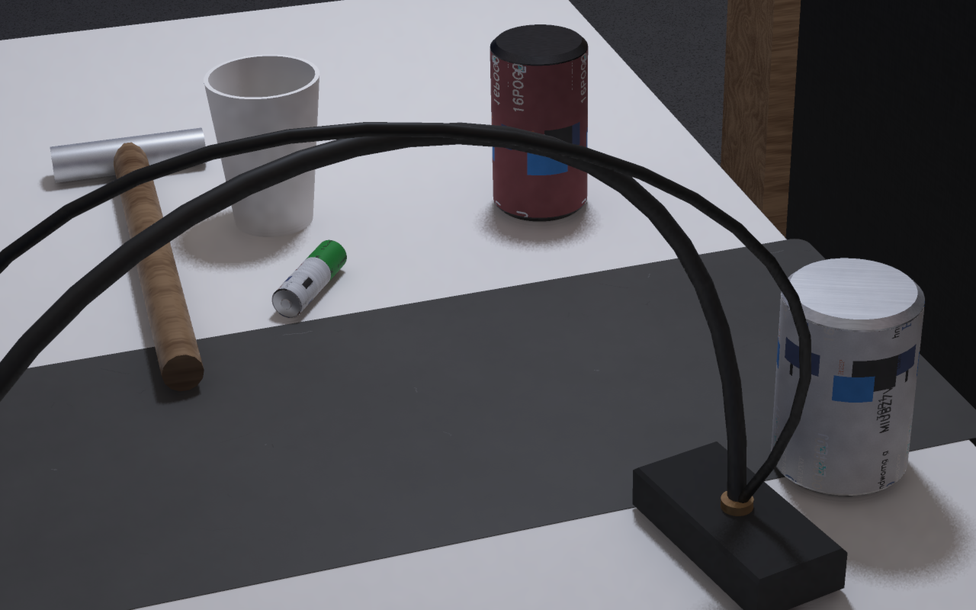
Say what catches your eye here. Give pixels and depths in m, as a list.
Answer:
- battery [309,279]: 1.196 m

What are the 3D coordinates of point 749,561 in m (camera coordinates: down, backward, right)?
(0.125, -0.920, 0.128)

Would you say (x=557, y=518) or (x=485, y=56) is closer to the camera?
(x=557, y=518)

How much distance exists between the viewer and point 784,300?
3.221 ft

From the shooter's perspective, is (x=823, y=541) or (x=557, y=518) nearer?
(x=823, y=541)

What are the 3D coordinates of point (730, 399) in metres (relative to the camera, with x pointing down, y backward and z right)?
(0.048, -0.951, 0.123)

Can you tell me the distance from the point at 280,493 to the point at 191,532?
5.6 centimetres

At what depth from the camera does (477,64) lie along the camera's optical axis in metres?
1.549

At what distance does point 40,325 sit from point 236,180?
0.100 metres

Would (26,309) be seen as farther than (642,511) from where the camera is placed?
Yes

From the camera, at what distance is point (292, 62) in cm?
128.7

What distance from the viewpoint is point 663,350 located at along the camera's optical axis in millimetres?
1146

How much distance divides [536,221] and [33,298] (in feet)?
1.120

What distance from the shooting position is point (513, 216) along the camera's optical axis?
130.4 cm

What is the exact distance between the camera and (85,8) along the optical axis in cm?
355.6

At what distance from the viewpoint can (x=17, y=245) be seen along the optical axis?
691mm

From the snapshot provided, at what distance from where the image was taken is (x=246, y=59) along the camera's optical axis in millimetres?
1288

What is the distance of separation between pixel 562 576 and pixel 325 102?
0.632 m
